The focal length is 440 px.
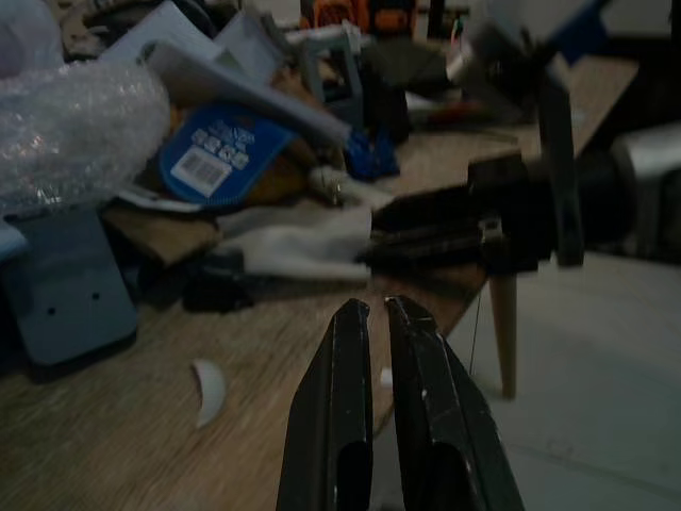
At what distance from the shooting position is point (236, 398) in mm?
218

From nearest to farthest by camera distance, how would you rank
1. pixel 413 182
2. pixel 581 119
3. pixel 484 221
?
1. pixel 484 221
2. pixel 413 182
3. pixel 581 119

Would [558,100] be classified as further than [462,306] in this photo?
No

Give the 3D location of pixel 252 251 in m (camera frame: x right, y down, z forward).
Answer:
(-0.055, -0.002, 0.262)

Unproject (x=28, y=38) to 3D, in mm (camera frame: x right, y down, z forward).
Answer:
(-194, -133, 265)

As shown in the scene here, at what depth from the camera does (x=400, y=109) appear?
39.3cm

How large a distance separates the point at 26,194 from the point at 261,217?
0.126m

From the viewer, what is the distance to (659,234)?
0.690ft

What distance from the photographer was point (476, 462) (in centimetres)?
6.2

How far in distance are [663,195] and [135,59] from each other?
0.342m

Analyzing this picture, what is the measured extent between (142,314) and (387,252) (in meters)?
0.154

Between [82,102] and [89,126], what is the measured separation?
0.059ft

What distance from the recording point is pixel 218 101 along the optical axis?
0.903ft

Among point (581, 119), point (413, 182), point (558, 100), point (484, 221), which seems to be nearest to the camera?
point (558, 100)

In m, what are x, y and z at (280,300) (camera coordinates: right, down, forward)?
(-0.040, 0.029, 0.275)

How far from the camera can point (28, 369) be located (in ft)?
0.763

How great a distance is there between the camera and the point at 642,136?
21.2cm

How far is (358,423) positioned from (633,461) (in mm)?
1092

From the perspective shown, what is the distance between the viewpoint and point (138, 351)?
24.1cm

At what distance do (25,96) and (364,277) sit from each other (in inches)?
7.95

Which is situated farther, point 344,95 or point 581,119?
point 581,119

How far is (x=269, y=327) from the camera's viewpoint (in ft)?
0.839
